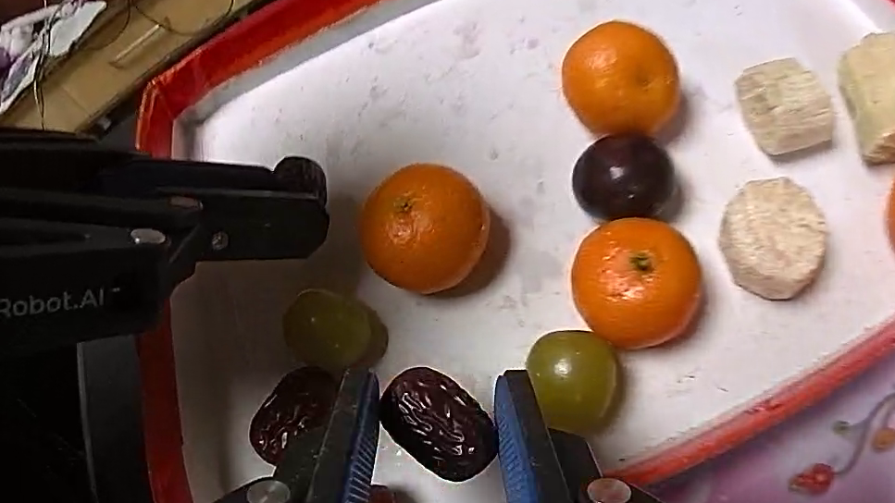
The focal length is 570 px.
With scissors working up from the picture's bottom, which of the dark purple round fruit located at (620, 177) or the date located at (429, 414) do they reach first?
the date
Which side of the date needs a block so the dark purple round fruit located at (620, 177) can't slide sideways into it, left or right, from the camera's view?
right
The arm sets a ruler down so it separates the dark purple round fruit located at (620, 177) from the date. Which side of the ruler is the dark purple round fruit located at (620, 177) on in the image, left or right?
right
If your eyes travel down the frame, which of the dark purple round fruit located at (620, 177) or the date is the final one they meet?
the date
